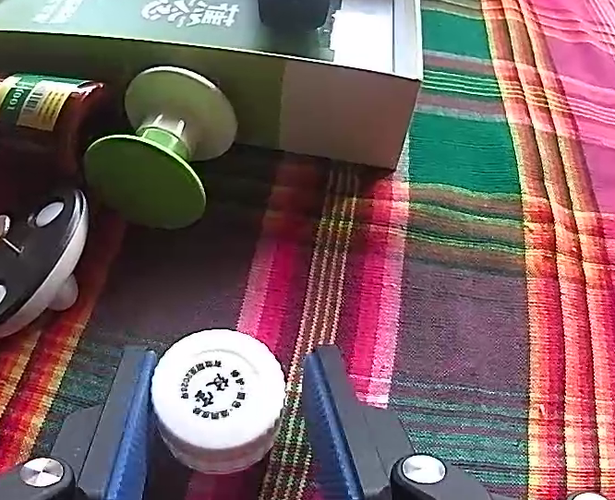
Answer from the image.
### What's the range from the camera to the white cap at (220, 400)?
0.107m

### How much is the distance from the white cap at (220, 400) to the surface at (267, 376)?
0.010m

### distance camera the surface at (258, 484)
0.114m

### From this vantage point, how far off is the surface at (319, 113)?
0.158m

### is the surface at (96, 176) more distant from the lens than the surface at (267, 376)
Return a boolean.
true

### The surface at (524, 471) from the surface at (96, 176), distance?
0.128m

